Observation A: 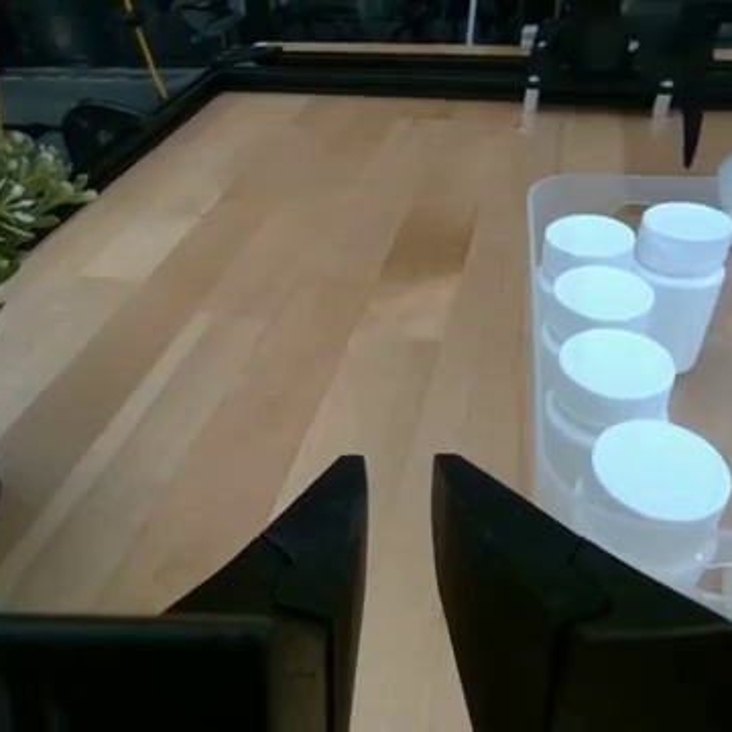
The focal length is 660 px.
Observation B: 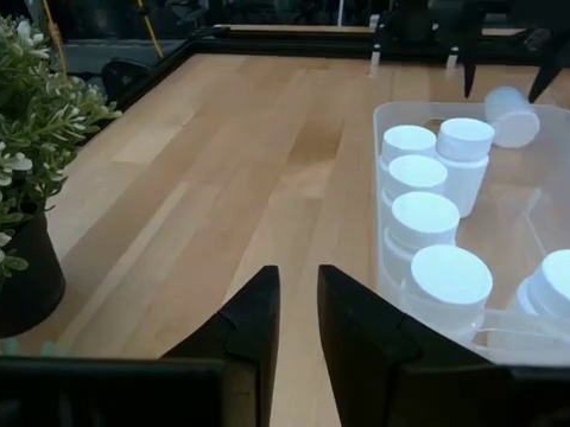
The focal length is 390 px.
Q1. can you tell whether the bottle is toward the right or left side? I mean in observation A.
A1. right

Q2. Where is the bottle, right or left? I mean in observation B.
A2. right

